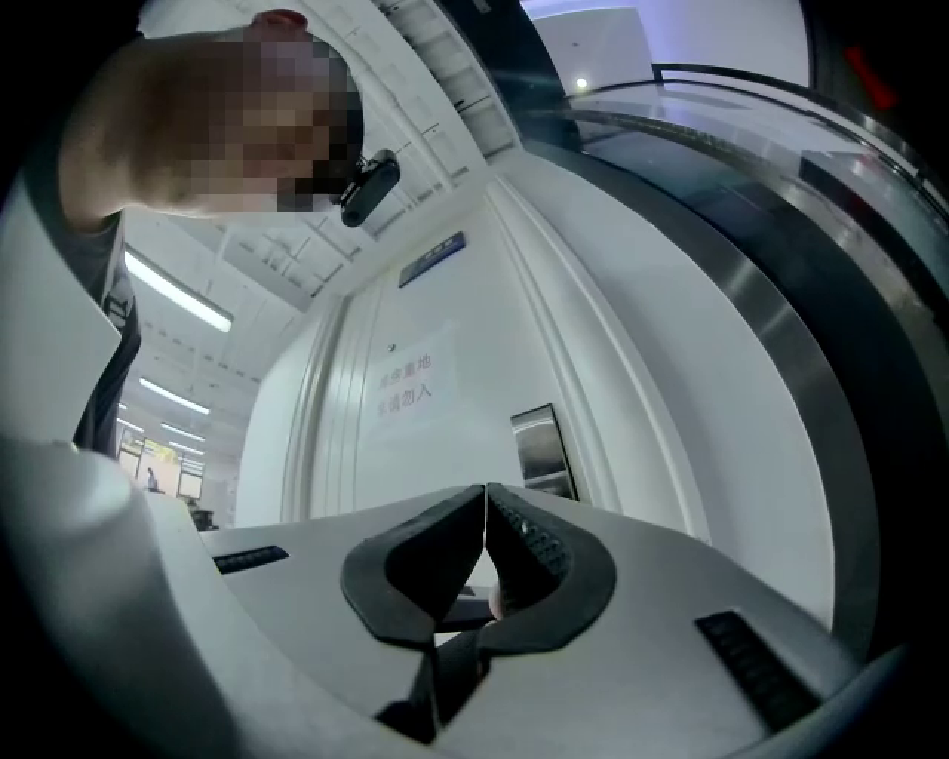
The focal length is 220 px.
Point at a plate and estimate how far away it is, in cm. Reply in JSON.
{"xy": [541, 449], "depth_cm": 30.1}
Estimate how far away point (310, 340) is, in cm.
100.6
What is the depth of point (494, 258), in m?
0.543
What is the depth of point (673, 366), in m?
0.224
